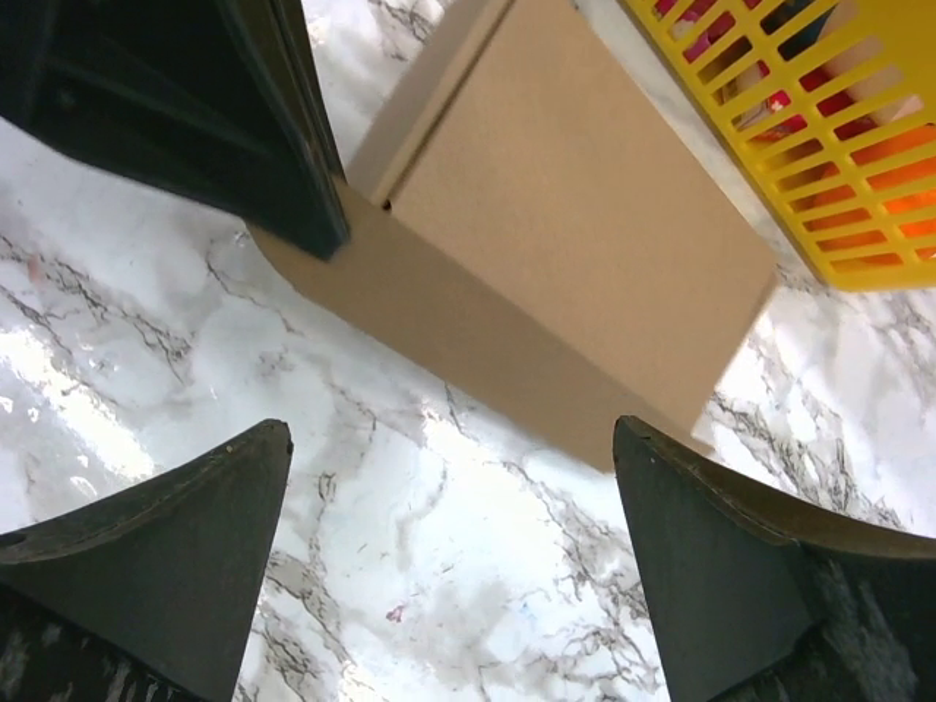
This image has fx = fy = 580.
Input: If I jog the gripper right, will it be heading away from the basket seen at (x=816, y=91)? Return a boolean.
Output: false
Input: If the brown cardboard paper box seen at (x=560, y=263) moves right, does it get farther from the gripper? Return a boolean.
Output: true
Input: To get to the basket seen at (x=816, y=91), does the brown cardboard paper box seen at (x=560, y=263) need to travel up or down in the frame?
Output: up
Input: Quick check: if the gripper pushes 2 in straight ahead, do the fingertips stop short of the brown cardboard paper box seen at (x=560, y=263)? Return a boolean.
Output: true
